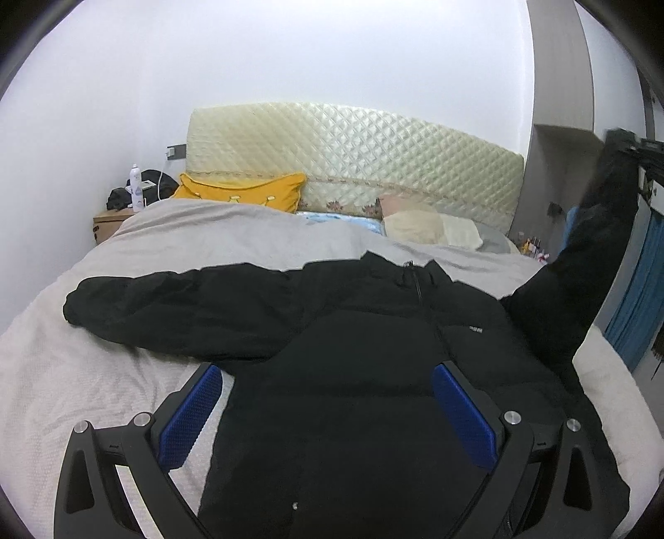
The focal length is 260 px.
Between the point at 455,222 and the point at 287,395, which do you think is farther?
the point at 455,222

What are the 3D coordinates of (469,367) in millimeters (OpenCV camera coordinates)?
(205, 114, 320)

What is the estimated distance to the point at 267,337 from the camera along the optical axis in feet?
1.087

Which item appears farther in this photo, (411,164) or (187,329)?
(411,164)

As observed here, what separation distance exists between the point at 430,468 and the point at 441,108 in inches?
54.08

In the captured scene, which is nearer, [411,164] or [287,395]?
[287,395]

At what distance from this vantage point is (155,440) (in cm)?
5.7

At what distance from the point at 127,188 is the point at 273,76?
0.962 m

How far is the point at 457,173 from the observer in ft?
3.325

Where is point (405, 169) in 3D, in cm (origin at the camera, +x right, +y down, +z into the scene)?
(34.9, -55.0, 103.6)

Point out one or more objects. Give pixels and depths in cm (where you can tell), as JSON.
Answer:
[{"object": "yellow pillow", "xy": [245, 193], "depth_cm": 97.2}, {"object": "white bottle", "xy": [136, 187], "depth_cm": 83.7}, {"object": "black jacket", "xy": [353, 373], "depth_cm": 30.0}, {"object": "quilted cream headboard", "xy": [353, 154], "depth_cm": 102.6}, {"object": "wooden nightstand", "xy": [110, 222]}, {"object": "bed", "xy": [208, 245], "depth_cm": 64.1}]

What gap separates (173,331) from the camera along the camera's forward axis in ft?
1.006

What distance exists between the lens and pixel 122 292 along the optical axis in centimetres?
34.7

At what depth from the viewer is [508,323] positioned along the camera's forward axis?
1.452 feet

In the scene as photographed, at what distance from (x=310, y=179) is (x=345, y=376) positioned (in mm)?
998

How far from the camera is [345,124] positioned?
0.961 meters

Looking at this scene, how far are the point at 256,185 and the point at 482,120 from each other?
3.923 ft

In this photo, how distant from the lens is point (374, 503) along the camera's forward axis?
16.4cm
